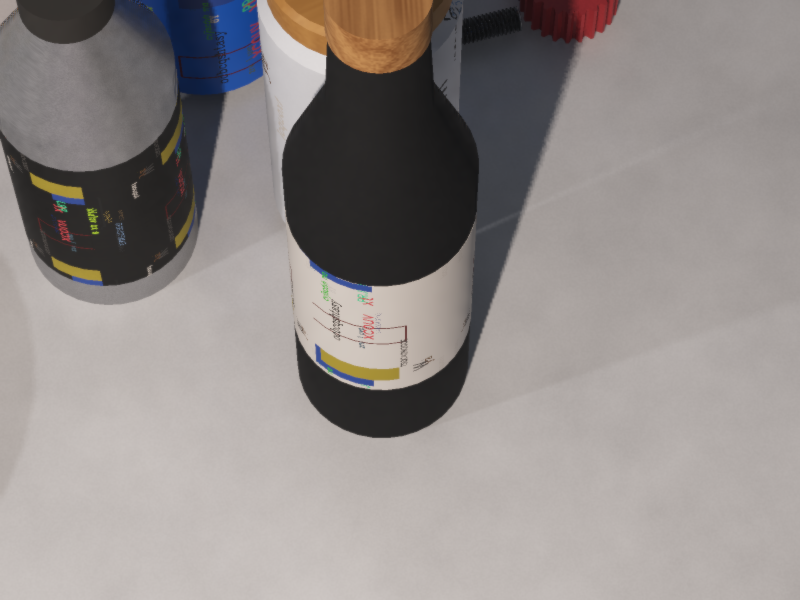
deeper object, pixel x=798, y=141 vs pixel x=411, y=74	Pixel x=798, y=141.
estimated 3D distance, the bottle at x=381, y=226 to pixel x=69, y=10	5 inches.
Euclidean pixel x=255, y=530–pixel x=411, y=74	9 inches.
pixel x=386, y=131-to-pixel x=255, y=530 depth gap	6 inches.
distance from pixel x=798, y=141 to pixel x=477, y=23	5 inches.
